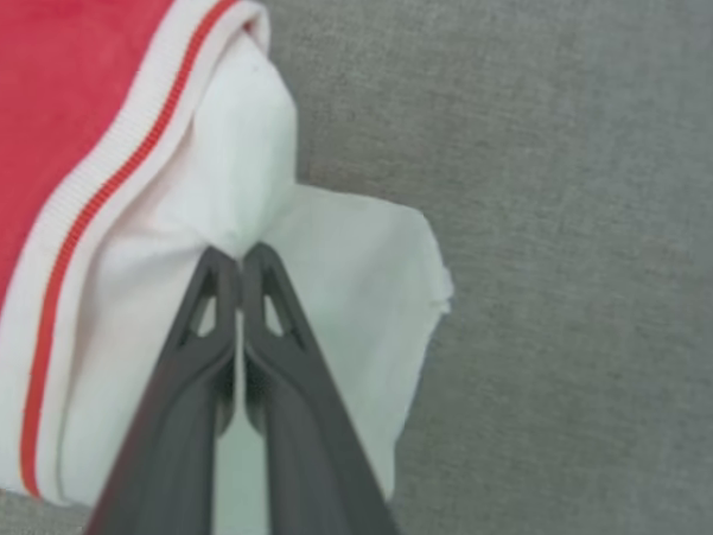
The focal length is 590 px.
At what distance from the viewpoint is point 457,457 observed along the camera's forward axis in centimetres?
18.1

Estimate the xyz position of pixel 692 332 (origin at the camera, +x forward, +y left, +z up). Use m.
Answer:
(0.194, -0.098, -0.019)

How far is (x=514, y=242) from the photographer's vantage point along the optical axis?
0.182 metres

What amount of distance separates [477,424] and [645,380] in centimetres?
5.2

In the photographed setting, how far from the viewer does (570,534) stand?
0.188 m

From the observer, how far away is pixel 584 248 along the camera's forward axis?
18.6 centimetres

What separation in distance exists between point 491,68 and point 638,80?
46mm

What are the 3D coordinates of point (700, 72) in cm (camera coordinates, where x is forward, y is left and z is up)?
(19.5, -10.4, 6.0)

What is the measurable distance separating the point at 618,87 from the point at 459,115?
1.97 inches

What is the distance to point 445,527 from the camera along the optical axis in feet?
0.593

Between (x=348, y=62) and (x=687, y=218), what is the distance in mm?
112

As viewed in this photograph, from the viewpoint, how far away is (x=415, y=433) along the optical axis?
0.178 meters

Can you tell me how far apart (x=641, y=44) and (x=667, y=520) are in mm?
143

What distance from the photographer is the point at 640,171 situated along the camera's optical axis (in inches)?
7.48

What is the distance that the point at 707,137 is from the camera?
19.5 cm

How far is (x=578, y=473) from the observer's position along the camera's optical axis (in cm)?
18.8

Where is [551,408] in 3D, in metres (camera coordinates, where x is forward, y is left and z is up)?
(0.186, -0.055, -0.041)

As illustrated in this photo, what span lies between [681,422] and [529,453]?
4.7 cm
